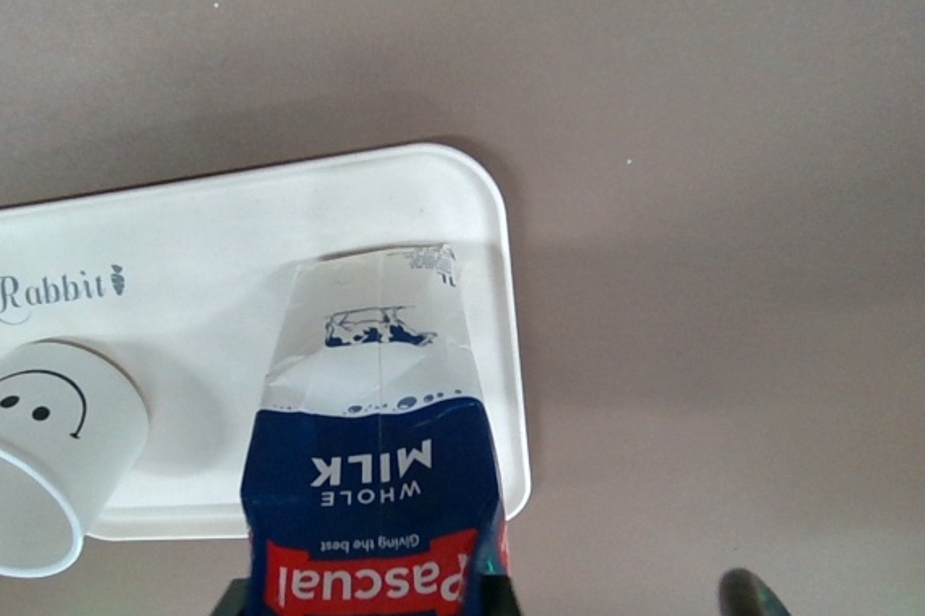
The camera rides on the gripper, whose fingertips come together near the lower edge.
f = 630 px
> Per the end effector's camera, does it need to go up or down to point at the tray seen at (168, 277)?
Go up to aim at the tray.
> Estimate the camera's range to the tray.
About 11.9 inches from the camera.
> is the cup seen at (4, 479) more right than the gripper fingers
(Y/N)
N
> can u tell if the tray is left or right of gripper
Left for the tray.
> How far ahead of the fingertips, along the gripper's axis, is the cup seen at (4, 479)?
6.1 inches.
